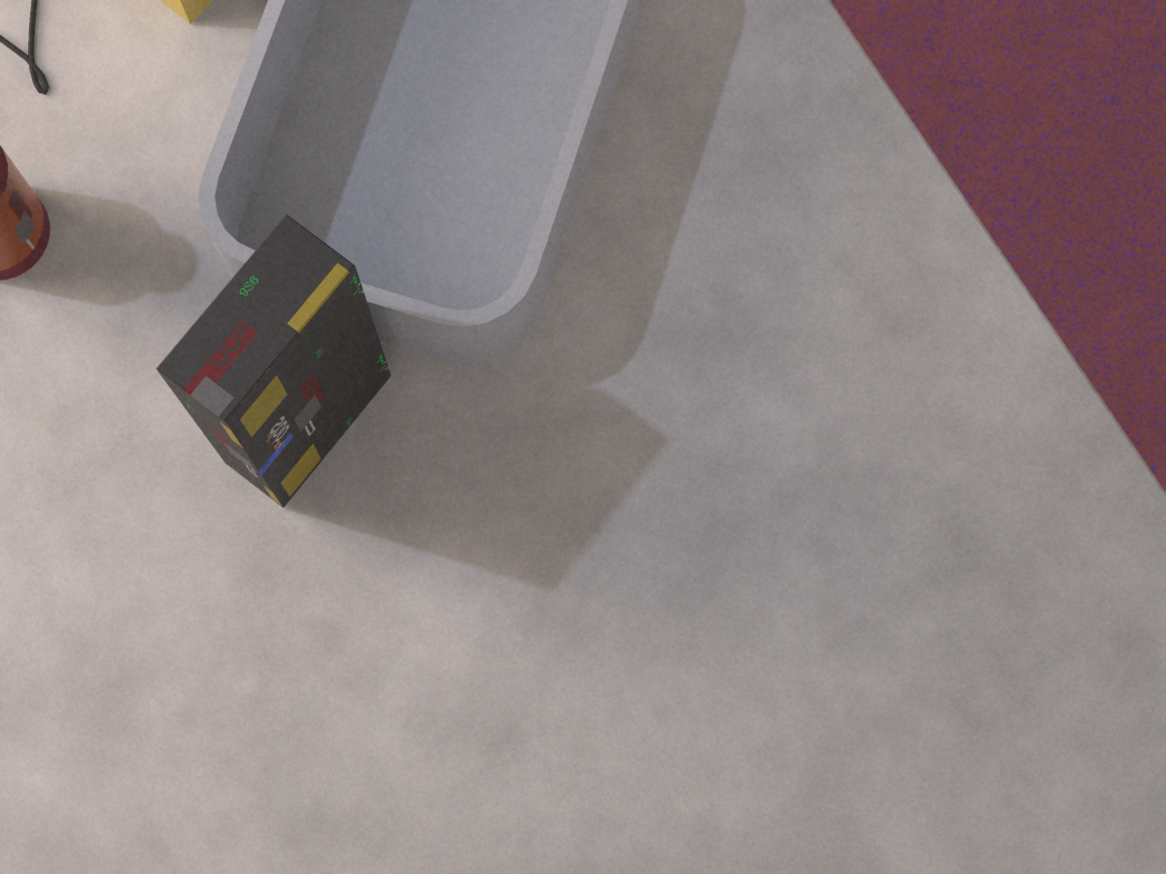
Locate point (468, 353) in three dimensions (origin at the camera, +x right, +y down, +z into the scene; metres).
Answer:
(-0.057, -0.041, 1.075)

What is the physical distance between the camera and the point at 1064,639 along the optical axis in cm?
106.6

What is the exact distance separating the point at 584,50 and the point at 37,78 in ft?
0.94

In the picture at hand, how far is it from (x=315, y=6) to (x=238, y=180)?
11.2 centimetres

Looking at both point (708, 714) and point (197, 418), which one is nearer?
point (197, 418)

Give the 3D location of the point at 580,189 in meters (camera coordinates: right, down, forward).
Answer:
(-0.001, -0.128, 1.118)

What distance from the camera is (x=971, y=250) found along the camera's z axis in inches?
43.76

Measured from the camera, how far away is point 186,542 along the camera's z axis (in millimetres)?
1075

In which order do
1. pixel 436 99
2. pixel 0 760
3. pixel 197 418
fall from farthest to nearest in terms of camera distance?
1. pixel 436 99
2. pixel 0 760
3. pixel 197 418

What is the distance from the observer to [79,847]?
1.04 meters

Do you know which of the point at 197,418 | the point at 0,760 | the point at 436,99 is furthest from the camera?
the point at 436,99

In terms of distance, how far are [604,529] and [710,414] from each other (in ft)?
0.26

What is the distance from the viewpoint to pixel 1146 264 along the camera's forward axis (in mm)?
2079

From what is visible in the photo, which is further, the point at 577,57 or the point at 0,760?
the point at 577,57

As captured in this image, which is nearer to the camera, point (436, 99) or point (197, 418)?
point (197, 418)

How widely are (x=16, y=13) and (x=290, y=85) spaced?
15.3cm

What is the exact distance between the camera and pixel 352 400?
1.06 metres

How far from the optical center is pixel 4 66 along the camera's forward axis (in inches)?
44.59

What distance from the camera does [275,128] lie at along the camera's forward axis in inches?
44.18

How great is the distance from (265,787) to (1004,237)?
4.050 ft

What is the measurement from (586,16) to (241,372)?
1.107ft

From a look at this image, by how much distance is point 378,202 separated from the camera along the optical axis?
111.3 cm

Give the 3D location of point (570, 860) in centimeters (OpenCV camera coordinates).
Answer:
(-0.6, 20.5, 104.0)
